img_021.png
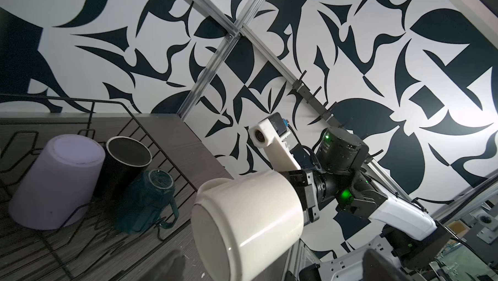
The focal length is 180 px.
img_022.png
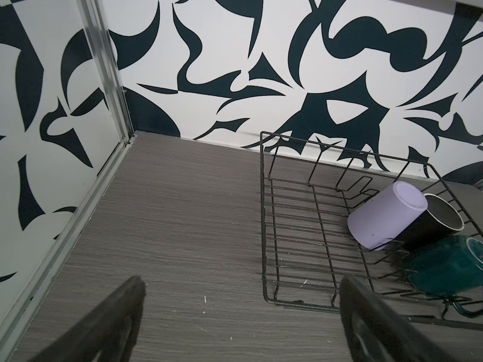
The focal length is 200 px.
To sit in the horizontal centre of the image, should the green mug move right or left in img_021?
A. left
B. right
B. right
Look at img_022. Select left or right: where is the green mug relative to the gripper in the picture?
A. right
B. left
A. right
